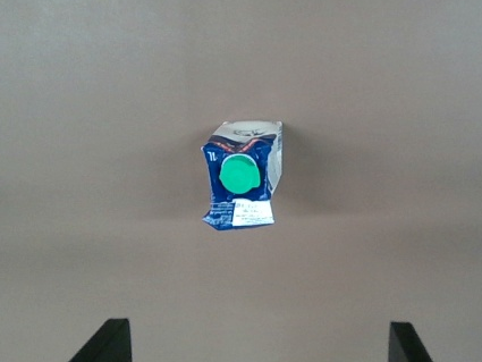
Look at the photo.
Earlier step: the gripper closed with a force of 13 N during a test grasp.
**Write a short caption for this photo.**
A small blue and white carton with a green cap stands alone on a plain beige surface.

**How far is the round green cap at (242, 175) from the fingertips, broken down into sideways, up-down and forward-back? Give it in cm. Round it.**
That's 3cm left, 3cm up and 21cm forward.

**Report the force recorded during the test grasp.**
13 N

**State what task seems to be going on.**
The gripper seems to be moving in to pick something up from a plain surface.

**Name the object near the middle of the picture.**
a drink carton

